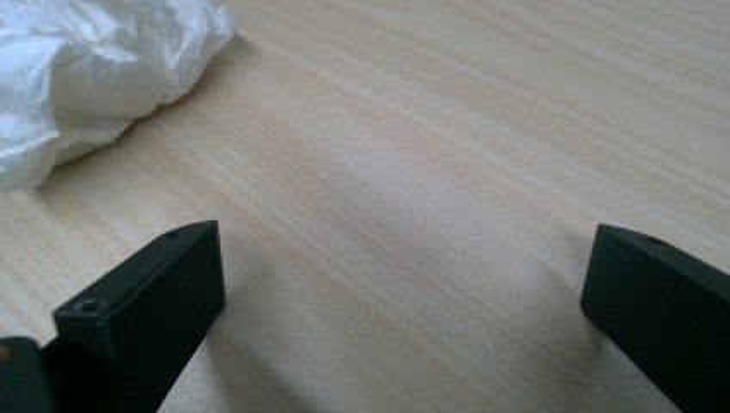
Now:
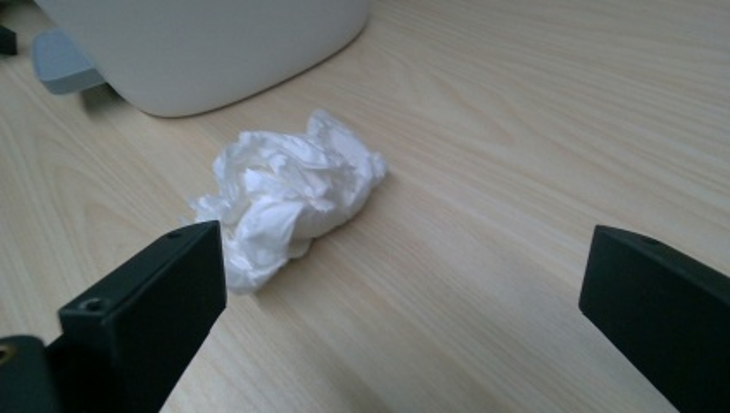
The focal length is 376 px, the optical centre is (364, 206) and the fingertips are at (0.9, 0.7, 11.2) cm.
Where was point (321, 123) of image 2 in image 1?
out of view
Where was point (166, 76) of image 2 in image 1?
out of view
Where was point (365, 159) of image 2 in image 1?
[200, 8]
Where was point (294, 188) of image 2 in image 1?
[55, 19]
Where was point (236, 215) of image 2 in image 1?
out of view
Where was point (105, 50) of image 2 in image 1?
out of view
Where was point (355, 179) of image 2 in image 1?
[180, 32]
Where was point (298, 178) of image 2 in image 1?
[66, 8]
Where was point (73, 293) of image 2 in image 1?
out of view
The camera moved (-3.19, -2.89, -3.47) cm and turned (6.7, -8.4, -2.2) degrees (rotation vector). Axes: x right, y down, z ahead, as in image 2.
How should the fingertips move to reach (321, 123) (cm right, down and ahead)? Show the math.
Same point in image 1: out of view, so can't triangulate
Depth ≈ 18.4 cm
Right of the camera = (x − centre x) × depth ÷ focal length = (321 − 364) × 18.4 ÷ 376 = -2.1 cm
Down from the camera = (y − centre y) × depth ÷ focal length = (123 − 206) × 18.4 ÷ 376 = -4.1 cm
Offset = (right, down, depth) − fingertips = (-2.1, -4.1, 18.4) − (0.9, 0.7, 11.2) = (-3.0, -4.8, 7.2) cm
Is that point where the fingertips would close? no
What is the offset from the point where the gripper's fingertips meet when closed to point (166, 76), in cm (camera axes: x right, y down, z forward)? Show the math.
Same point in image 1: out of view, so can't triangulate
Depth ≈ 19.9 cm
Right of the camera = (x − centre x) × depth ÷ focal length = (166 − 364) × 19.9 ÷ 376 = -10.5 cm
Down from the camera = (y − centre y) × depth ÷ focal length = (76 − 206) × 19.9 ÷ 376 = -6.9 cm
Offset = (right, down, depth) − fingertips = (-10.5, -6.9, 19.9) − (0.9, 0.7, 11.2) = (-11.4, -7.6, 8.7) cm
Is that point where the fingertips would close? no
